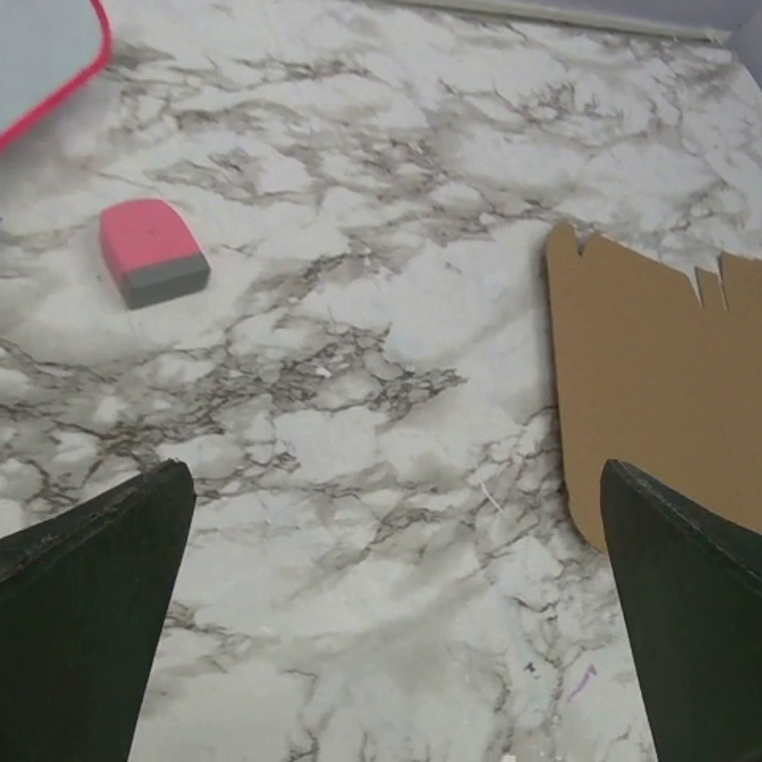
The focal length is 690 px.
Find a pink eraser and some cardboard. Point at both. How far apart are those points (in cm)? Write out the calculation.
Pink eraser: pixel (151, 253), depth ≈ 34.7 cm
Cardboard: pixel (716, 389), depth ≈ 52.5 cm
Offset in the image plane ≈ 36.8 cm
Depth offset = 52.5 - 34.7 = 17.8 cm
Distance = √(offset in the image plane² + depth offset²) = √(36.8² + 17.8²) = 40.9 cm
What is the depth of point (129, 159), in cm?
39.1
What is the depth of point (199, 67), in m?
0.442
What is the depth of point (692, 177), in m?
0.642
